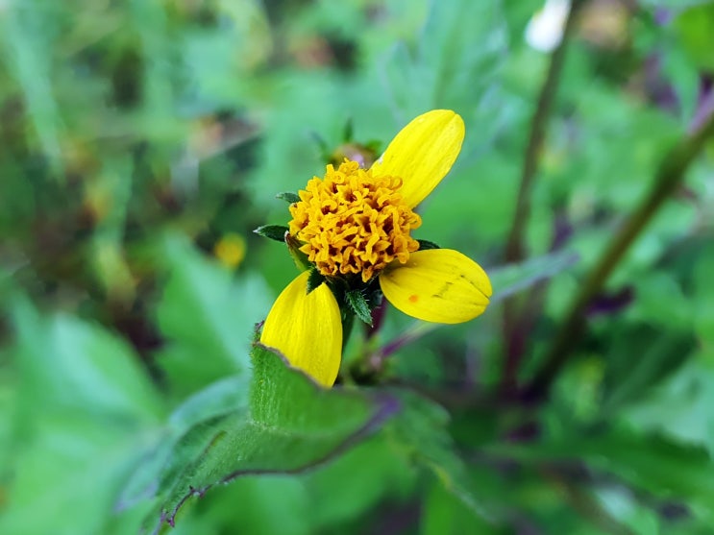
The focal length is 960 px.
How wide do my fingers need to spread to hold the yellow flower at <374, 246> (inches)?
approx. 0.8 inches

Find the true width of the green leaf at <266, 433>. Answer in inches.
approx. 0.3 inches

